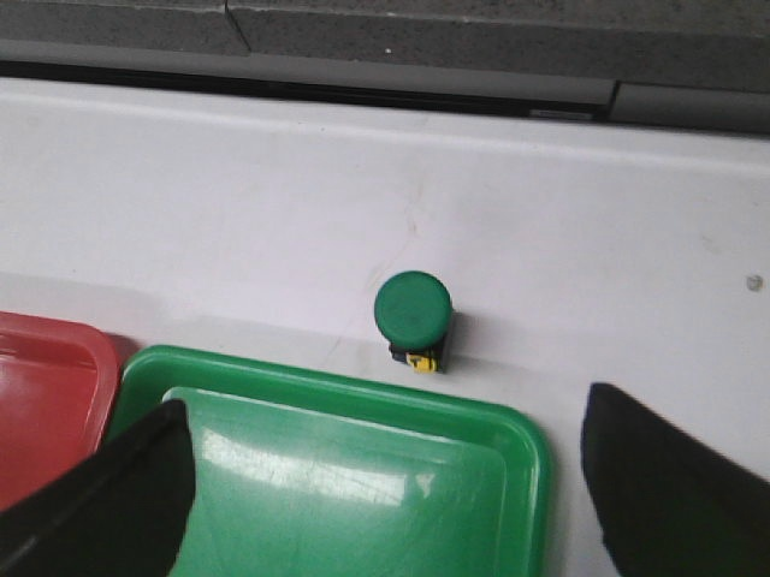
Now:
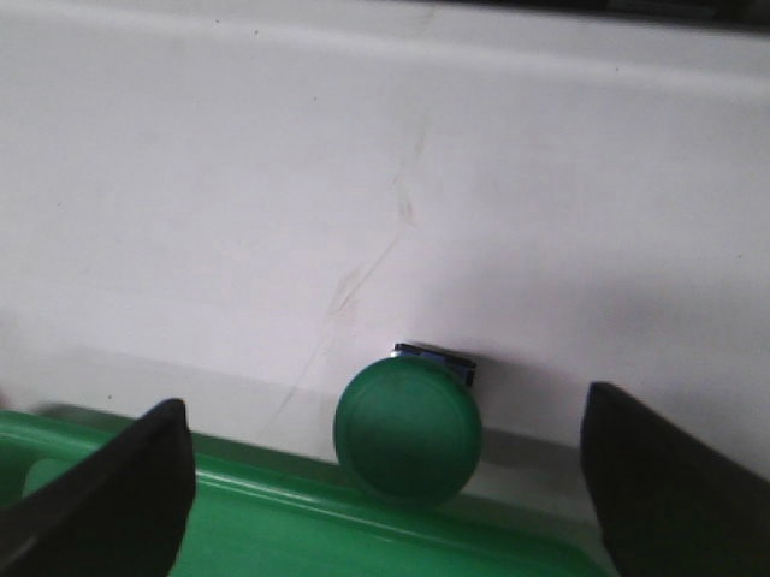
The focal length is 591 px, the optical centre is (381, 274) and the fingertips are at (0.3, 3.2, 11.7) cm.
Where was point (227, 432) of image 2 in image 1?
[297, 365]
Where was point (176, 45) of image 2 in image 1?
[272, 137]
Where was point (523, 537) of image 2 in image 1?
[483, 400]
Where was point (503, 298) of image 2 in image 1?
[474, 278]
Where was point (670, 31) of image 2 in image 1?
[566, 127]
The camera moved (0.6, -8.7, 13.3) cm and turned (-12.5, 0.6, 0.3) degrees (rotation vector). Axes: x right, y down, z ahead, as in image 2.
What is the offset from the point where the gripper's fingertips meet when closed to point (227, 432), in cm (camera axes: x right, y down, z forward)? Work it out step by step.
Same point in image 1: (297, 365)
Lens distortion: small
Corrected for the turn = (297, 365) rotated by (12.5, -0.6, -0.3) degrees = (292, 236)
Parallax in y = 236 - 432 = -196 px
Pixels from centre = 236 - 274 = -38 px
Depth = (focal length × move down - pixels from centre × move ahead) / parallax = (591 × (-8.7) - (-38) × 13.3) / (-196) = (-5141.7 - (-505.4)) / (-196) = -4636.3 / (-196) = 23.7 cm
Right of the camera = (x - centre x) × depth / focal length = (227 - 381) × 23.7 / 591 = -6.2 cm
Down from the camera = (y - centre y) × depth / focal length = (432 - 274) × 23.7 / 591 = 6.3 cm
Offset = (right, down, depth) - fingertips = (-6.2, 6.3, 23.7) - (0.3, 3.2, 11.7) = (-6.5, 3.1, 12.0) cm
Between the fingers? no
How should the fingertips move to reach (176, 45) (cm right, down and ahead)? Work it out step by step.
Same point in image 1: (272, 137)
Lens distortion: small
Corrected for the turn = (272, 137) rotated by (12.5, -0.6, -0.3) degrees = (255, -8)
Parallax in x = 255 - 176 = 79 px
Pixels from centre = 255 - 381 = -126 px
Depth = (focal length × move right - pixels from centre × move ahead) / parallax = (591 × 0.6 - (-126) × 13.3) / 79 = (354.6 - (-1675.8)) / 79 = 2030.4 / 79 = 25.7 cm
Right of the camera = (x - centre x) × depth / focal length = (176 - 381) × 25.7 / 591 = -8.9 cm
Down from the camera = (y - centre y) × depth / focal length = (45 - 274) × 25.7 / 591 = -10.0 cm
Offset = (right, down, depth) - fingertips = (-8.9, -10.0, 25.7) - (0.3, 3.2, 11.7) = (-9.2, -13.2, 14.0) cm
Between the fingers? no
